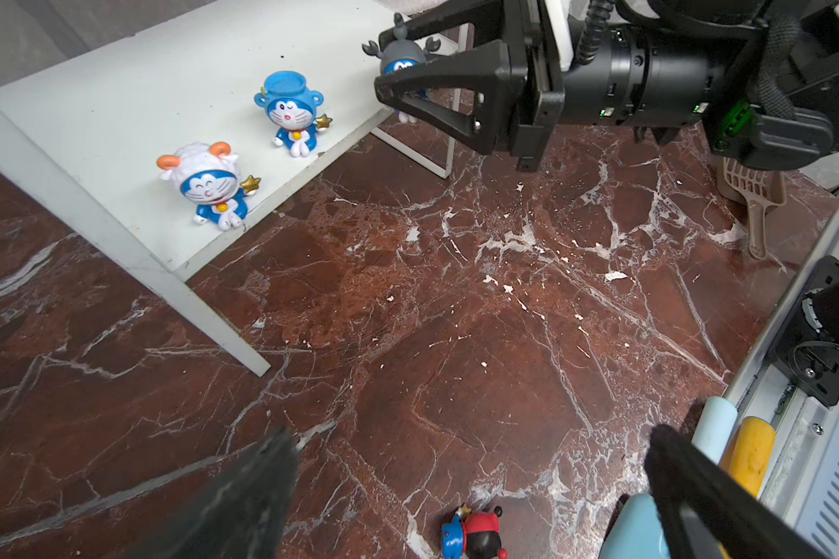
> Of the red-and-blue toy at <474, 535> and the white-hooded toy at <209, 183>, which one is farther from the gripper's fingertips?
red-and-blue toy
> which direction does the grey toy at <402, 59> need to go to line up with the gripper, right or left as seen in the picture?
right
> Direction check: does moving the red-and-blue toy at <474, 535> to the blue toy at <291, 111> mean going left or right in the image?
left
